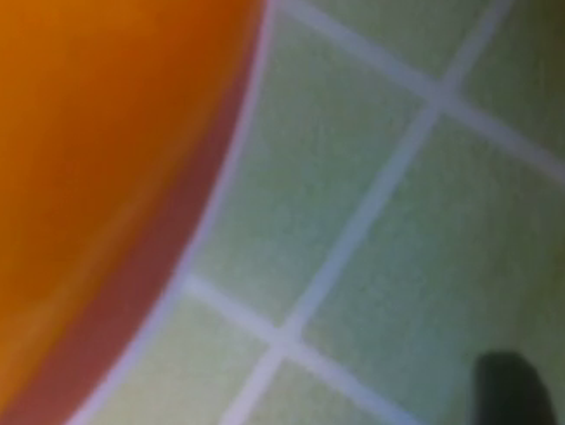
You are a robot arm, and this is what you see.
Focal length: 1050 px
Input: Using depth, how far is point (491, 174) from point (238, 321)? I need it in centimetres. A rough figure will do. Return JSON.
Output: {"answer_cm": 4}
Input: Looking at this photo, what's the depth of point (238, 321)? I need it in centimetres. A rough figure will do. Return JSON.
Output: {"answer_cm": 16}
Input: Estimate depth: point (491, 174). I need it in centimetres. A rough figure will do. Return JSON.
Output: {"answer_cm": 15}
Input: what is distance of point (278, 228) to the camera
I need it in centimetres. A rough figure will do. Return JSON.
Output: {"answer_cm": 16}
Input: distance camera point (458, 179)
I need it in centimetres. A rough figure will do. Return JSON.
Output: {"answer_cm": 16}
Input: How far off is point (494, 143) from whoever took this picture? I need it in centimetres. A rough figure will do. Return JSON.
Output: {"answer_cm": 15}
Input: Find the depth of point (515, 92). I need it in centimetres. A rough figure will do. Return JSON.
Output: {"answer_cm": 15}
